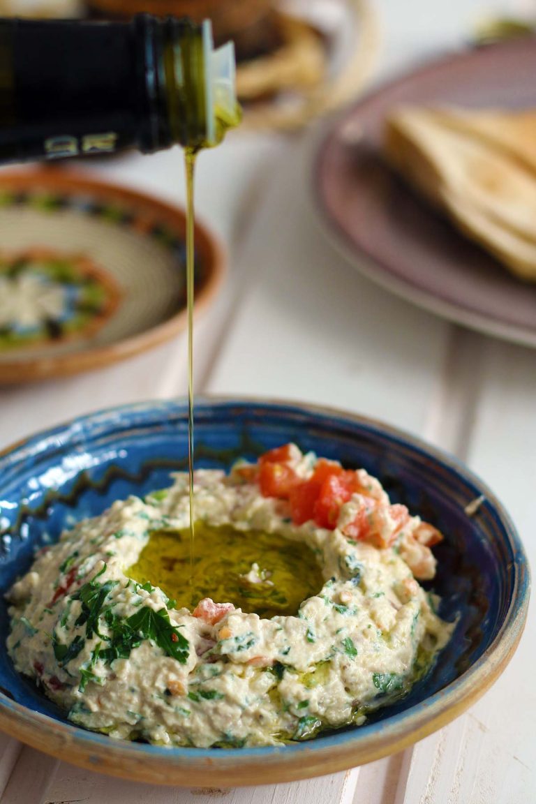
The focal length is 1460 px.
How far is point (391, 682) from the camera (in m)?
0.47
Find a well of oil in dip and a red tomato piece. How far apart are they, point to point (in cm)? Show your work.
Well of oil in dip: pixel (231, 569), depth ~ 49.6 cm
Red tomato piece: pixel (334, 497), depth ~ 50.4 cm
Difference across the image ~ 4.3 cm
Depth difference = 50.4 - 49.6 = 0.8 cm
Total distance = sqrt(difference across the image**2 + depth difference**2) = sqrt(4.3**2 + 0.8**2) = 4.4 cm
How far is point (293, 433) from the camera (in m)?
0.56
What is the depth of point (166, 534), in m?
0.51
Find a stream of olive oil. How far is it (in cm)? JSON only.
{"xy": [190, 334], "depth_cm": 52.2}
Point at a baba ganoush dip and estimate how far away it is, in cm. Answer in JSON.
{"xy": [222, 641], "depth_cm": 45.1}
